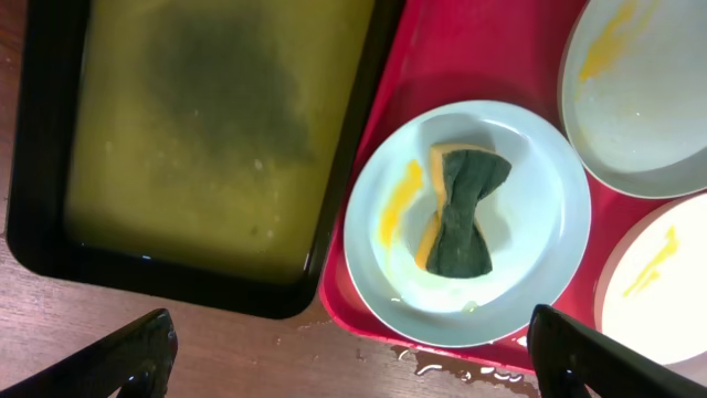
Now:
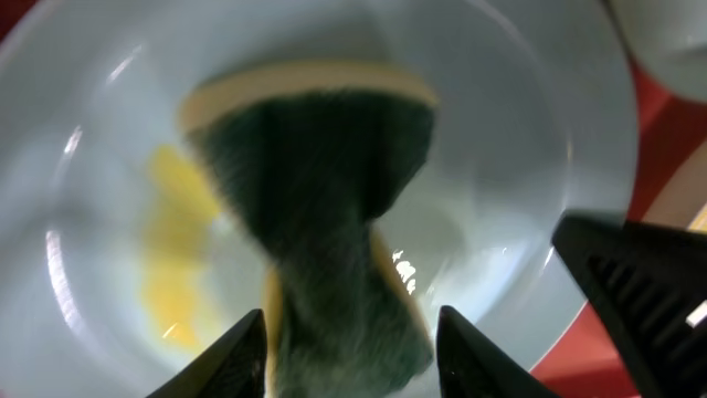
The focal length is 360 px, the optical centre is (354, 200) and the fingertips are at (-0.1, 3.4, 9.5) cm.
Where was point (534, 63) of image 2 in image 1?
[547, 164]
